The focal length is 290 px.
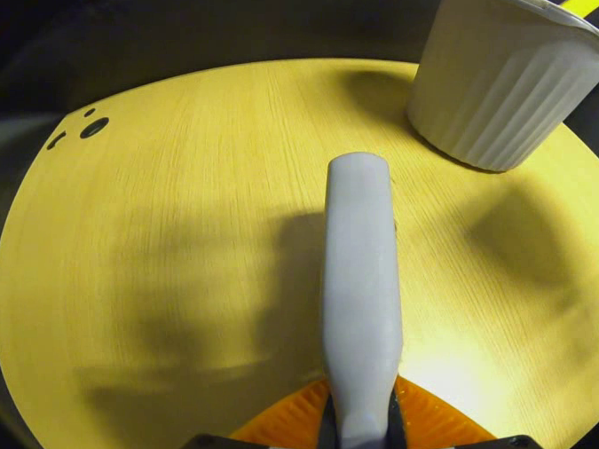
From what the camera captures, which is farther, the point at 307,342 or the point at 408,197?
the point at 408,197

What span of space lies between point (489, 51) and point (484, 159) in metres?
0.144

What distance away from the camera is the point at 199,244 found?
0.716 feet

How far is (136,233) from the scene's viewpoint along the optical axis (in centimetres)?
22.4

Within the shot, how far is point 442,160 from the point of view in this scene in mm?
282

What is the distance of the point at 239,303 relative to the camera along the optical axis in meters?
0.193

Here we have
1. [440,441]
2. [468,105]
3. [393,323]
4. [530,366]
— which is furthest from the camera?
[468,105]

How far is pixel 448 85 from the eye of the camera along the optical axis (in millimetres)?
228

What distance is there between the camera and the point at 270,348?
0.174 meters

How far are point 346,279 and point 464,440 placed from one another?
0.286 feet

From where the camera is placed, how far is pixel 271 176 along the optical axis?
255mm

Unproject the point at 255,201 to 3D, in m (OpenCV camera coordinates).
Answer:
(-0.038, -0.022, 0.240)

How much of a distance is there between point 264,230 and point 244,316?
77 mm

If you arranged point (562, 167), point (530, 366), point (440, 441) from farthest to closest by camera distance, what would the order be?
point (562, 167)
point (530, 366)
point (440, 441)

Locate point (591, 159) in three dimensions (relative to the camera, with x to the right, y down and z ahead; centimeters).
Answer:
(58.1, -18.4, 33.6)

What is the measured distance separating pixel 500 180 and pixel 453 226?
12.2 centimetres

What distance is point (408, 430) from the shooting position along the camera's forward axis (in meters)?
0.070

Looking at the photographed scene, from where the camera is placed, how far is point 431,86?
251 mm

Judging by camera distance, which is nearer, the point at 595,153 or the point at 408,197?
the point at 408,197

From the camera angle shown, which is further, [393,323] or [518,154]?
[518,154]

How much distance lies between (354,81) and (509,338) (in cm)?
42.8

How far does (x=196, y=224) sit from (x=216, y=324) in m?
0.093

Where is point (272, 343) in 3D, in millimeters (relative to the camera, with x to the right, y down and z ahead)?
(-21, 90, 176)
